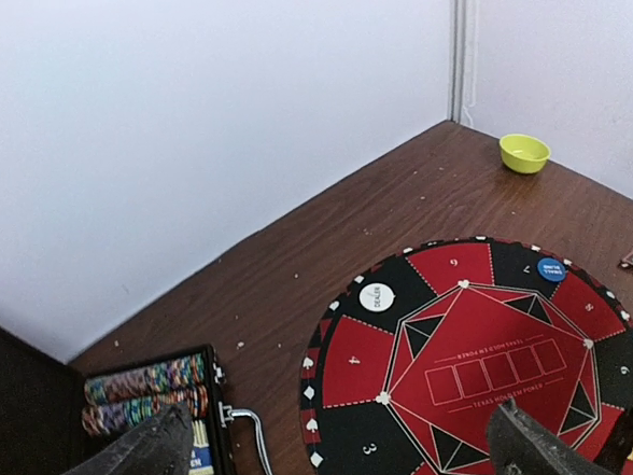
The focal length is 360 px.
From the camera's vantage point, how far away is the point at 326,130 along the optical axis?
654mm

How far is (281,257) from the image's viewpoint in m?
0.585

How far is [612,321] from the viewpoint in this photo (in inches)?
15.29

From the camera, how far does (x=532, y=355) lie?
386 millimetres

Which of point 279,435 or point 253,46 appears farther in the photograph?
point 253,46

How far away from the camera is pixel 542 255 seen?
1.639ft

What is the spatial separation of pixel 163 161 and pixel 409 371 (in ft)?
1.416

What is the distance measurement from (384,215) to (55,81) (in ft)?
1.782

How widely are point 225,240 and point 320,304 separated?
0.703ft

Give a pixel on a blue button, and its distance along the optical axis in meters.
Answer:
[551,268], 0.475 meters

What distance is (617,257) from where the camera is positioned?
1.536 ft

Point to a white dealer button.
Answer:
[377,295]

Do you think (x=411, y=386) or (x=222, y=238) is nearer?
(x=411, y=386)

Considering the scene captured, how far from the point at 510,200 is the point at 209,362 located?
22.70 inches

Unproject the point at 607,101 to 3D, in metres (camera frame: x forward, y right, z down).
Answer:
(0.552, 0.605, -0.290)

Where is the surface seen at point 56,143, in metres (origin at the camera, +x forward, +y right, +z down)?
(0.363, -0.324, -0.116)

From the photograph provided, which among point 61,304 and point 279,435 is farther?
point 61,304

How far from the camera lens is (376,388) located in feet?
1.304

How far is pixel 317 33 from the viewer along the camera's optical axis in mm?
539
